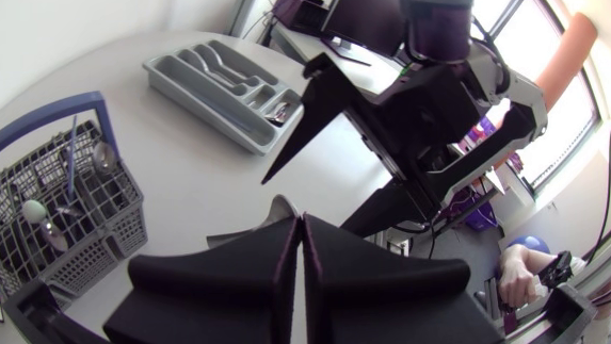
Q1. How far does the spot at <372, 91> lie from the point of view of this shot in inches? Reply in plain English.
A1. Approximately 43.8 inches.

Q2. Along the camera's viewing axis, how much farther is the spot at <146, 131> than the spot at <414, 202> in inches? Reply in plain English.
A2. 8.3 inches more distance.

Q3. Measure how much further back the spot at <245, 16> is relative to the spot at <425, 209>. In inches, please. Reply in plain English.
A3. Roughly 23.3 inches.

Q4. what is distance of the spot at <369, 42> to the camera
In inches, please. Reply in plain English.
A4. 49.4 inches.

